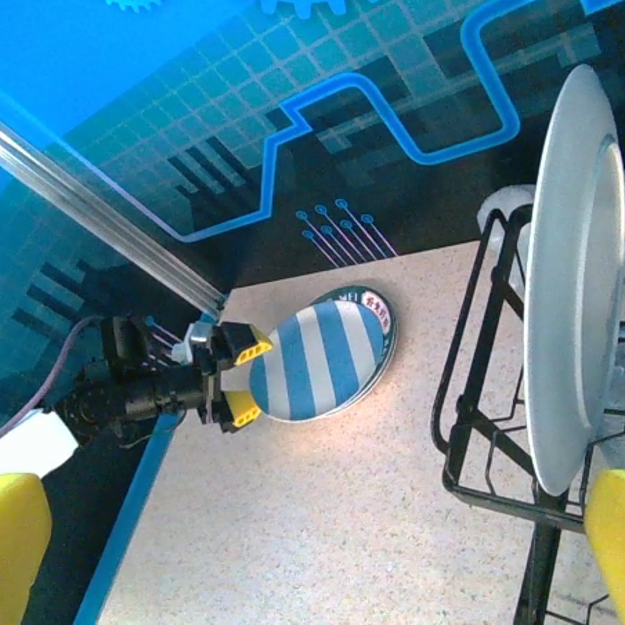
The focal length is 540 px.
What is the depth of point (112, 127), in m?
0.749
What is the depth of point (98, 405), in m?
0.577
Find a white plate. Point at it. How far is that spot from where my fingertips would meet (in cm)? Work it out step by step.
Where the fingertips would meet: pixel (315, 499), depth ≈ 9.3 cm
White plate: pixel (577, 227), depth ≈ 20.2 cm
Ahead = object depth - fingertip depth = 20.2 - 9.3 = 10.9 cm
Right of the fingertips ≈ 10.0 cm
Down from the fingertips ≈ -6.1 cm
Total distance = √(ahead² + right² + down²) = √(10.9² + 10.0² + (-6.1)²) = 16.0 cm
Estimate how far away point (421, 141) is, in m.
0.618
